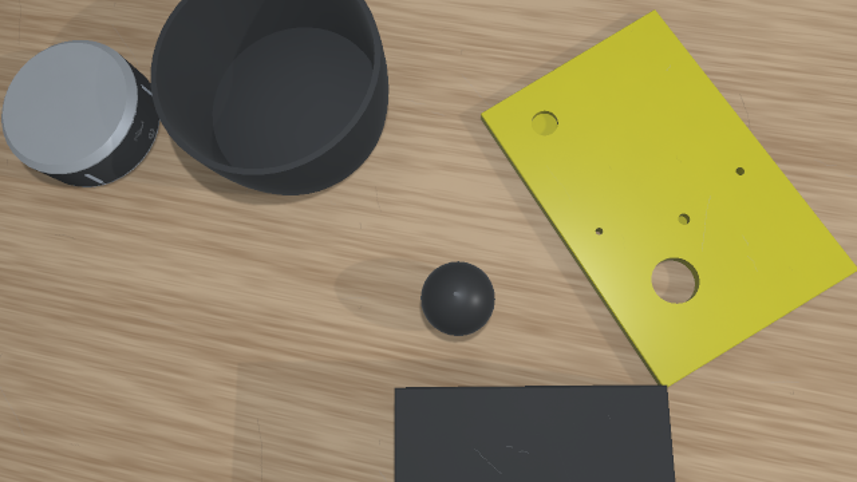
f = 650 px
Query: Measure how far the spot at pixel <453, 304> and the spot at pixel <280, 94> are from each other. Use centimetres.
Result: 17.8
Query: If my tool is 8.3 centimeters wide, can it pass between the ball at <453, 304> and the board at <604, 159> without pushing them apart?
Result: no
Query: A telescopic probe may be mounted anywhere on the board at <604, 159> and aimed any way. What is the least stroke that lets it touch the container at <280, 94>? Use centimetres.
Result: 5.4
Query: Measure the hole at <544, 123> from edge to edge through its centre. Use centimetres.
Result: 1.5
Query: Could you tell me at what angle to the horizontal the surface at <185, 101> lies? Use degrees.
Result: 84
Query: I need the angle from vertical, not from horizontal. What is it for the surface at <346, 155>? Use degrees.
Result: 4
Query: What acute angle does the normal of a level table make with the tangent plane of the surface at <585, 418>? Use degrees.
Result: 90
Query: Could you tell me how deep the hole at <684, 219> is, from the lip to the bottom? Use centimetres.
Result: 0.6
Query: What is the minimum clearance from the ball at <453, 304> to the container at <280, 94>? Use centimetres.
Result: 7.7
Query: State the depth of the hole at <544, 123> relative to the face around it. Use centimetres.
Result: 0.4
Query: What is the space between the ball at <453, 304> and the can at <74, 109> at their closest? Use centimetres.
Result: 19.5
